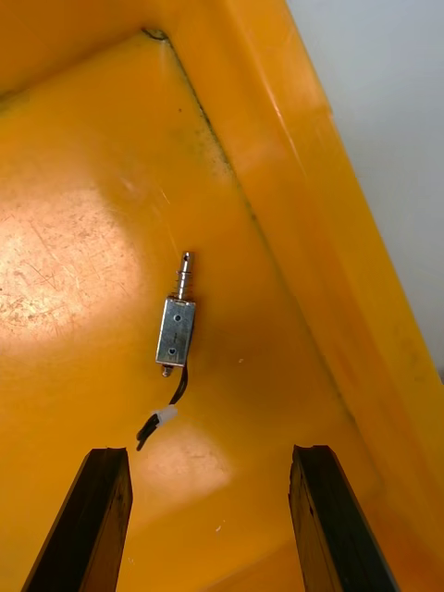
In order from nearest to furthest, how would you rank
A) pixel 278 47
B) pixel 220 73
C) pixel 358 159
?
pixel 278 47 → pixel 220 73 → pixel 358 159

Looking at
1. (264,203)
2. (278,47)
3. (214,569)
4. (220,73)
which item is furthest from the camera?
(214,569)

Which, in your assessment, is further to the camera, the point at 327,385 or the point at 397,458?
the point at 327,385

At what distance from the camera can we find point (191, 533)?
197 millimetres

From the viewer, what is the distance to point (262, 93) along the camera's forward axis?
109mm

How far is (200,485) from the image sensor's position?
19.4cm

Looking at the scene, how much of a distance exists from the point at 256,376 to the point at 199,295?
5.2cm

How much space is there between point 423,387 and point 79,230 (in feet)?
0.506

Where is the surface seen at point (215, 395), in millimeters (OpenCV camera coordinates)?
(1, 56, 187)

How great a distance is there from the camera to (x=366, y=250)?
116 millimetres

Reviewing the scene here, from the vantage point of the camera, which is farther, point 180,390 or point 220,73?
point 180,390

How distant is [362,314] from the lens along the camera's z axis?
0.393 ft

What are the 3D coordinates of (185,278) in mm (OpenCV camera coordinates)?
(-13, -4, 168)

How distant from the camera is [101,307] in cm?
17.5

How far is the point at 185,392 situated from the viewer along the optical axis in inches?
7.29

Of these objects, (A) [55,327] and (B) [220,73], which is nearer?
(B) [220,73]

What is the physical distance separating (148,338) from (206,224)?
62mm

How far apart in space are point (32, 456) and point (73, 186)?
135 millimetres

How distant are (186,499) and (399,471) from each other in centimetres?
10.8

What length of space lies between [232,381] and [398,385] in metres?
0.084

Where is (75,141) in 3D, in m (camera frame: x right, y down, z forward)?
(-0.062, -0.065, 0.163)

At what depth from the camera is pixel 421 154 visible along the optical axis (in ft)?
0.599

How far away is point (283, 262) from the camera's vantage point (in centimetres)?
17.5
